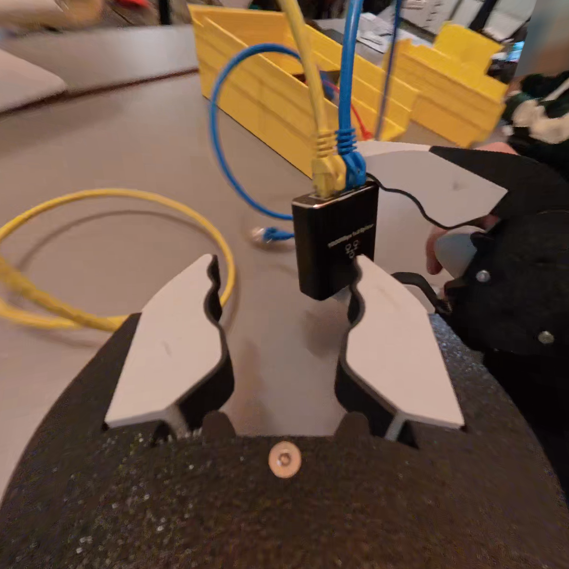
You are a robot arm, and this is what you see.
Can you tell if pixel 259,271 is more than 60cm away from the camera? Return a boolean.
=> false
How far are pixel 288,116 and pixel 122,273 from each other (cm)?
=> 27.8cm
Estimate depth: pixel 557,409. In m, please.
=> 0.142m
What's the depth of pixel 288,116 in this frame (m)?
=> 0.340m
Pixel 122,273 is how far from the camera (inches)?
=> 9.1in
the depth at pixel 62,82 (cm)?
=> 34.9cm
